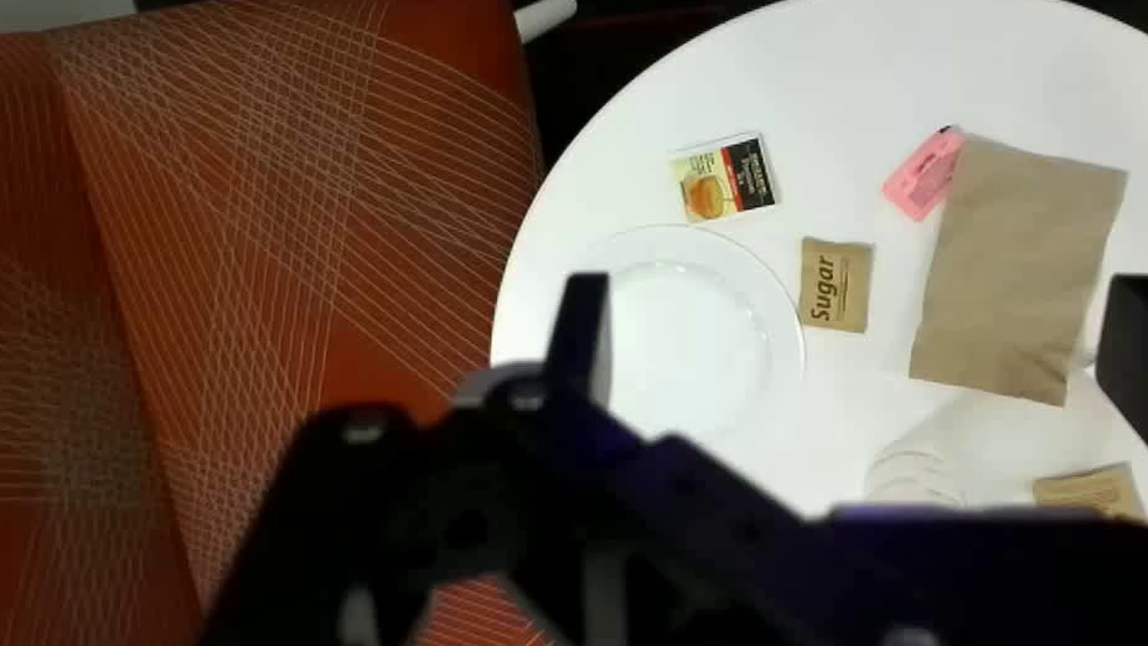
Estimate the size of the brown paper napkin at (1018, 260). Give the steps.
Real span ≈ 16.4 cm
Endpoints: (988, 390), (1044, 156)
Span in pixels = √((1044 − 988)² + (390 − 156)²) = 241 px
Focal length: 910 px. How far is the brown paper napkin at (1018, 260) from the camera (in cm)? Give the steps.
Distance = focal length × real span / span in pixels = 910 × 16.4 / 241 = 61.9 cm
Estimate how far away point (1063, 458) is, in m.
0.638
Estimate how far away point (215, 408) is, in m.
1.060
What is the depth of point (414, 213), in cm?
97.4
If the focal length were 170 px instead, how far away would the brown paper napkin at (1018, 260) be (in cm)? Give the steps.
Distance = focal length × real span / span in pixels = 170 × 16.4 / 241 = 11.6 cm
